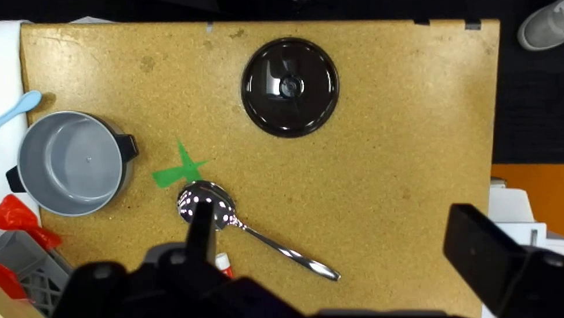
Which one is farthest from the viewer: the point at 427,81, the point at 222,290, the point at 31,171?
the point at 427,81

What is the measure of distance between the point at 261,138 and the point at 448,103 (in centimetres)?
23.8

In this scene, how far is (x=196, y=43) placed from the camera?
0.529 meters

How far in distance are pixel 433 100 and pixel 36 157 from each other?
19.55 inches

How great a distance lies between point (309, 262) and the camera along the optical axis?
1.794ft

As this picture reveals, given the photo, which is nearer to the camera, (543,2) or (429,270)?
(429,270)

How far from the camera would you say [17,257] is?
498 millimetres

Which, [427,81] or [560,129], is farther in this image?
[560,129]

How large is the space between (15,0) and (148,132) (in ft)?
3.557

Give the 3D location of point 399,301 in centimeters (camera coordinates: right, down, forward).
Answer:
(15.6, 19.0, 57.8)

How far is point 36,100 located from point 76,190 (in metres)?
0.122

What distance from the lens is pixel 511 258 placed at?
0.127m

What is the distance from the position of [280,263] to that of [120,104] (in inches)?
11.56

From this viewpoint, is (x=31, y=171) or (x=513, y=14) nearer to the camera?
(x=31, y=171)

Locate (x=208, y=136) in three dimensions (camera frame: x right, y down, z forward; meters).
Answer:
(-0.096, -0.028, 0.543)

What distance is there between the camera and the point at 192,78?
534 mm

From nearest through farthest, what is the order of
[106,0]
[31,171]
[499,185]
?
1. [31,171]
2. [499,185]
3. [106,0]

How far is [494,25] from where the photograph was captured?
1.752 feet

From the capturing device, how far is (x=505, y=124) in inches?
53.00

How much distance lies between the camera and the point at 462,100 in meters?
0.549

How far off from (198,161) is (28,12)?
110.0cm

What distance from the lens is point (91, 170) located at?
0.536 meters

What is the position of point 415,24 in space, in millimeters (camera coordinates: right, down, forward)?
(162, -165, 537)
